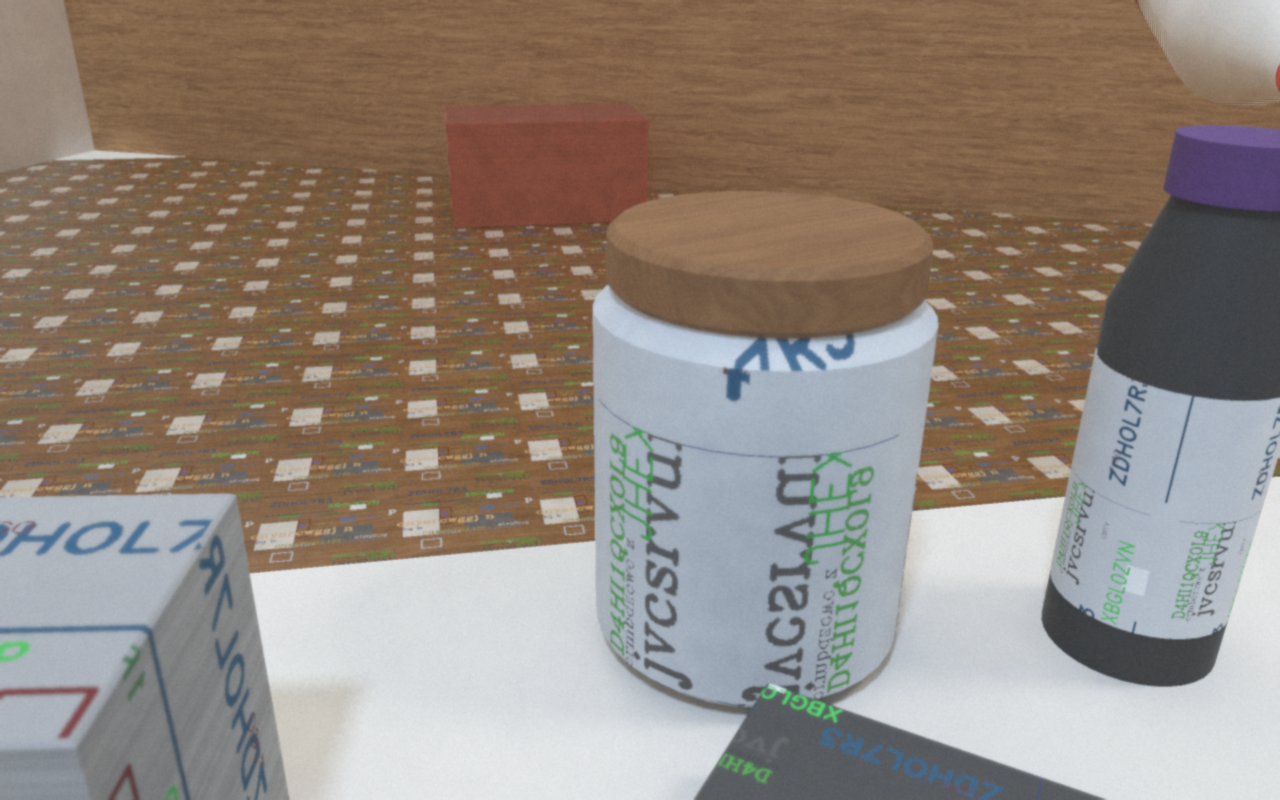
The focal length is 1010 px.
Question: is the jar located at <758, 437> closer than 3.7 in to the camera
Answer: nope

Question: How far away from the viewer does point <962, 577> sit?
Answer: 11.8 in

Question: Need depth of point <867, 274> from the camera.
Answer: 8.0 in

